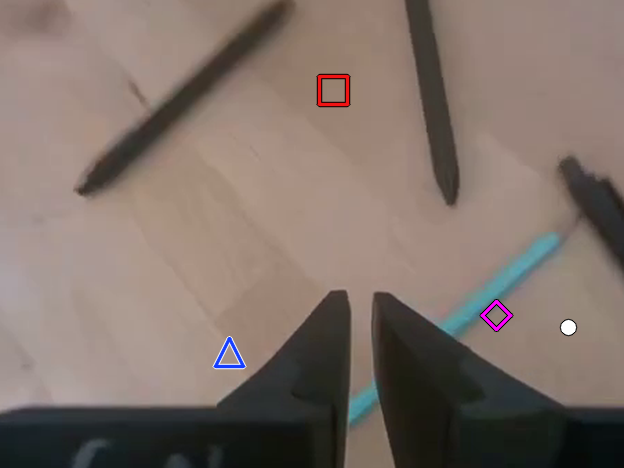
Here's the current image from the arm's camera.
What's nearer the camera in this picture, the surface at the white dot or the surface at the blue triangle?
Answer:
surface at the white dot
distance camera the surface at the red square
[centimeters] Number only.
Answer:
20.5
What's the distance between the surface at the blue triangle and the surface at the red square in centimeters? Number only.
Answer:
12.8
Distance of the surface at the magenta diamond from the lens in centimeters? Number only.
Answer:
16.8
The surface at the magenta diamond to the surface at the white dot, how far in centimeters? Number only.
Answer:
2.5
